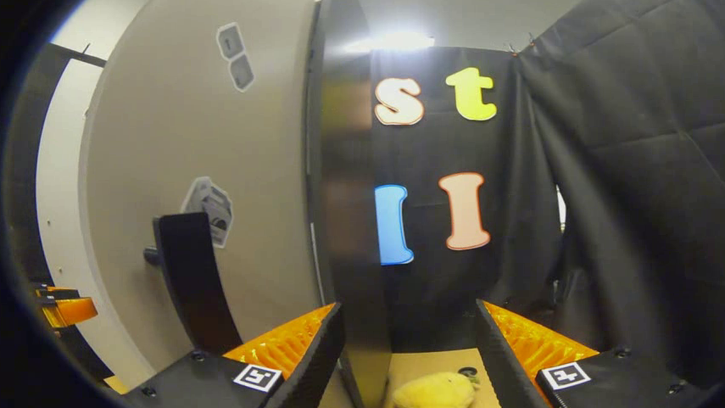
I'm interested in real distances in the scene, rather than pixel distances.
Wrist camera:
(1) How far from point (387, 228) is point (429, 123)?
Solution: Approx. 46.0 cm.
(2) How far from point (505, 90) is point (487, 131)?
Solution: Approx. 27.3 cm.
(3) How far from point (583, 152) is point (605, 183)?
Solution: Approx. 14.7 cm.
